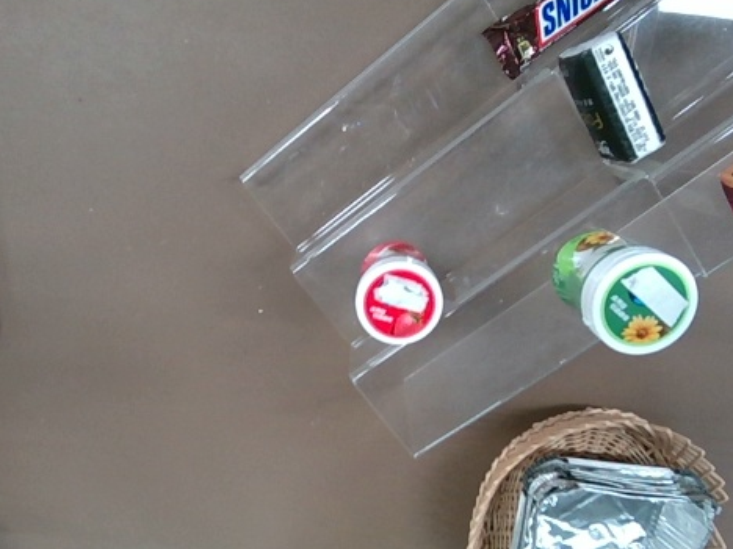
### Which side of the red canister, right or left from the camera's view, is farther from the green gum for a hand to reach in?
left

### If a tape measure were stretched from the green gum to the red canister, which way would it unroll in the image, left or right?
left

